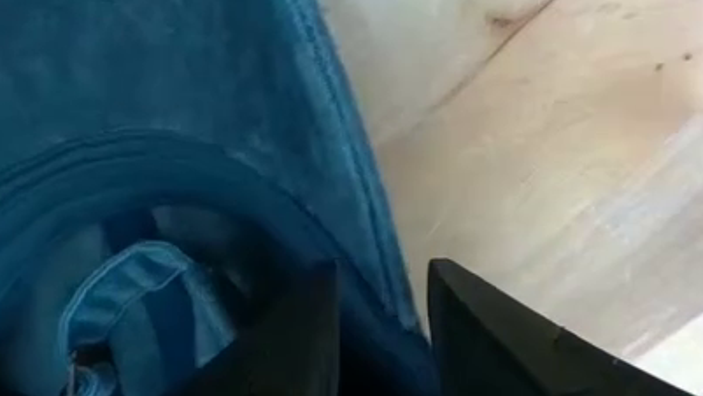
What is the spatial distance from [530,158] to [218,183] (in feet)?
0.271

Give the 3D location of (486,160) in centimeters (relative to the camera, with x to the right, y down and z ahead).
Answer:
(3.5, -1.0, 15.0)

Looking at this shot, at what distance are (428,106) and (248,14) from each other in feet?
0.166

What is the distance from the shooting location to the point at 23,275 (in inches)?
6.81

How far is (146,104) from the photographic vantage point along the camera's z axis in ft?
0.499

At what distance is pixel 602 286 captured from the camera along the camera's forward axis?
6.14 inches

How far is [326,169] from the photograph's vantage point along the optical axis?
0.452ft

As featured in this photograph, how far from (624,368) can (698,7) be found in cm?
10.3

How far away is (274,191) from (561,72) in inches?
3.05

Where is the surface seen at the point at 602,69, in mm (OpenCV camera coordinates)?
(61, -31, 139)

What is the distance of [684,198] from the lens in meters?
0.146

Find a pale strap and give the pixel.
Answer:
[141,318]

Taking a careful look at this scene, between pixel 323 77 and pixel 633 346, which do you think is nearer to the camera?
pixel 323 77

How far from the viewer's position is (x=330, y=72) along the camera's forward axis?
133mm

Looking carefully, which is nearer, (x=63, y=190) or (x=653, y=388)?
(x=653, y=388)

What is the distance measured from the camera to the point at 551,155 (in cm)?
14.7

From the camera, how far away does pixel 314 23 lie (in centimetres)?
13.2
